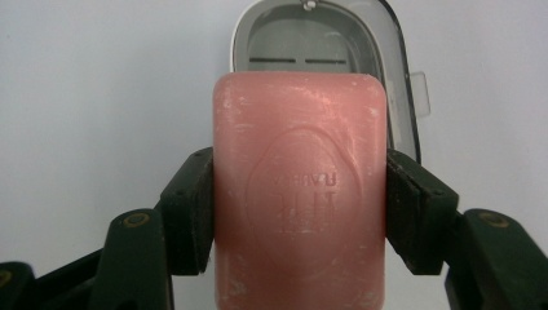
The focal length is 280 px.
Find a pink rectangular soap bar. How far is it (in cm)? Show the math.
Pixel: (299, 120)
Opposite edges: (215, 191), (384, 191)
Size in pixels = 384 - 215 = 169 px
Real size: about 5.0 cm
Distance from the camera = focal length * real size / size in pixels = 280 * 5.0 / 169 = 8.3 cm
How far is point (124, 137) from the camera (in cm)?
18.3
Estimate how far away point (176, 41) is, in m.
0.190
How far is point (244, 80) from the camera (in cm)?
8.1
